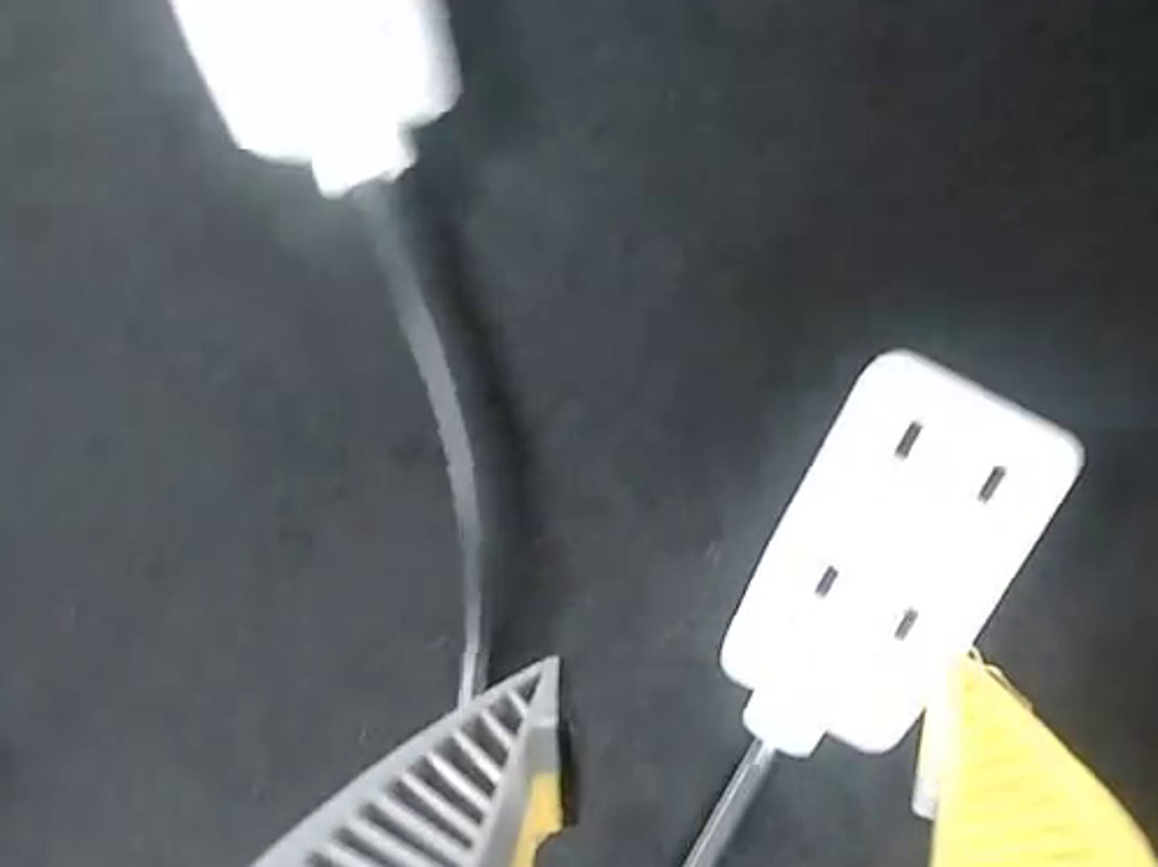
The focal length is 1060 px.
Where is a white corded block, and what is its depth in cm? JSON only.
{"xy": [325, 73], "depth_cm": 15.0}
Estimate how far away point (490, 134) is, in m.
0.164
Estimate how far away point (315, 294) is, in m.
0.173
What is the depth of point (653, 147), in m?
0.161
